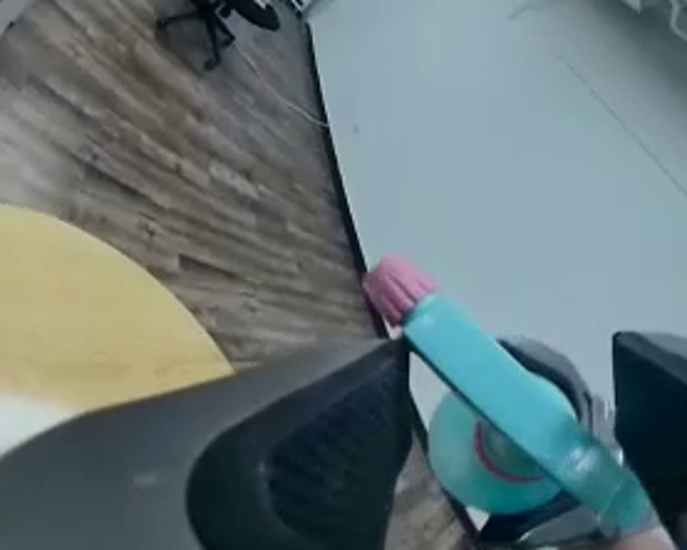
What's the distance to the spot at pixel column 660, row 258 from the camera position? Round it. Use a full sentence.

Along the camera's viewing axis, the spot at pixel column 660, row 258 is 1.8 meters out.

Measured from the camera, is the spot at pixel column 226, row 276 farther than the spot at pixel column 383, row 135? Yes or no?

no

If you stretched a string from the spot at pixel column 390, row 189 straight to the spot at pixel column 670, row 323, how long would it be? Round it. Use a full sentence.

Measured in 3D, the distance from the spot at pixel column 390, row 189 to the spot at pixel column 670, row 323 is 2.3 meters.

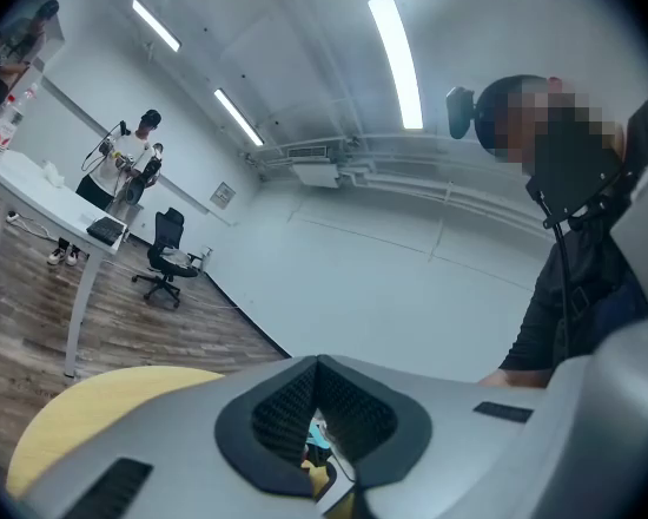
What's the distance to the spot at pixel column 258, row 195 from the camera position? Round it. Use a full sentence.

Along the camera's viewing axis, the spot at pixel column 258, row 195 is 4.9 meters out.

Measured from the camera, is the spot at pixel column 398, row 125 farther than the spot at pixel column 196, row 116? Yes or no?

no

If you stretched a string from the spot at pixel column 258, row 195 straight to the spot at pixel column 338, row 224, how long would it be? Round it. Use a full sentence.

Measured in 3D, the distance from the spot at pixel column 258, row 195 to the spot at pixel column 338, row 224 is 3.0 meters.

